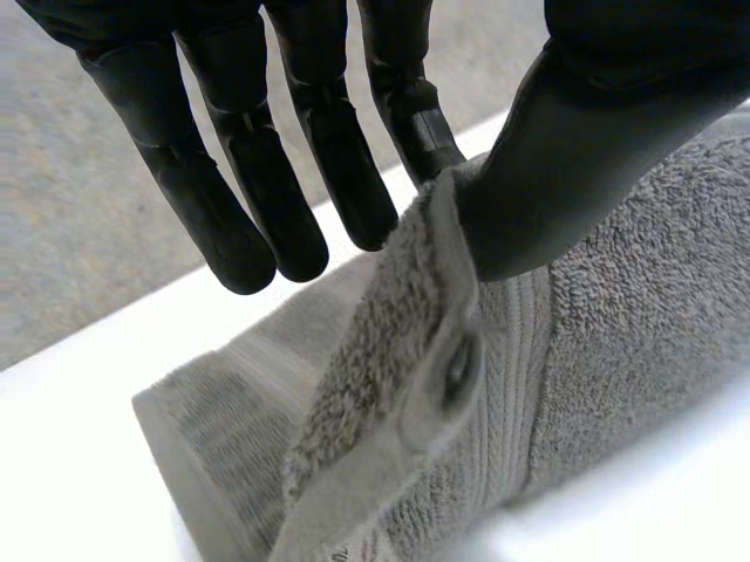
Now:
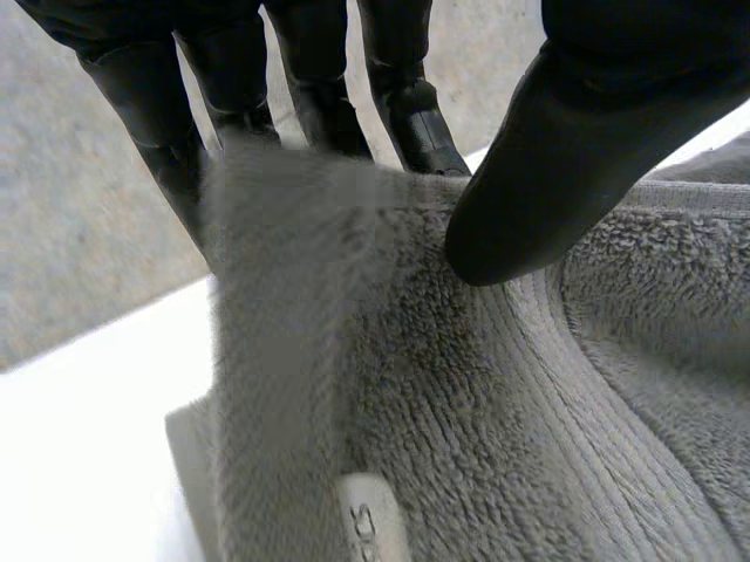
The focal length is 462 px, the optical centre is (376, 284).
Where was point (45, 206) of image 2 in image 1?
[109, 181]
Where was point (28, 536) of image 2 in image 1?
[138, 444]
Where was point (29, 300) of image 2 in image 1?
[101, 264]
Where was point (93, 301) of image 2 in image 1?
[153, 265]
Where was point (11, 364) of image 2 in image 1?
[89, 321]
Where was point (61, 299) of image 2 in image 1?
[127, 263]
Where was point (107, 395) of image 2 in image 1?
[178, 341]
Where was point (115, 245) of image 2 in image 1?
[169, 214]
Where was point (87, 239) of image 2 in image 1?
[146, 209]
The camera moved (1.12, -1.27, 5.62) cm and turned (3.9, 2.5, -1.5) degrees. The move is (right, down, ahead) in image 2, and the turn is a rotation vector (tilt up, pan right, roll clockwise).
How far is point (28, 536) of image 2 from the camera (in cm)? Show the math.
Match in image 1: (138, 444)
Lens distortion: small
With the camera's turn undone = (138, 444) rotated by (-3.9, -2.5, 1.5) degrees = (100, 478)
Parallax in x = 100 - 28 = 72 px
Pixels from centre = 100 - 376 = -276 px
Depth = (focal length * move right - pixels from centre * move ahead) / parallax = (462 * 1.12 - (-276) * 5.62) / 72 = (517.44 - (-1551.12)) / 72 = 2068.56 / 72 = 28.7 cm
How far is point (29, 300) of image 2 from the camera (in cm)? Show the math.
Match in image 1: (101, 264)
Lens distortion: small
With the camera's turn undone = (101, 264) rotated by (-3.9, -2.5, 1.5) degrees = (74, 288)
Parallax in x = 74 - 29 = 45 px
Pixels from centre = 74 - 376 = -302 px
Depth = (focal length * move right - pixels from centre * move ahead) / parallax = (462 * 1.12 - (-302) * 5.62) / 45 = (517.44 - (-1697.24)) / 45 = 2214.68 / 45 = 49.2 cm
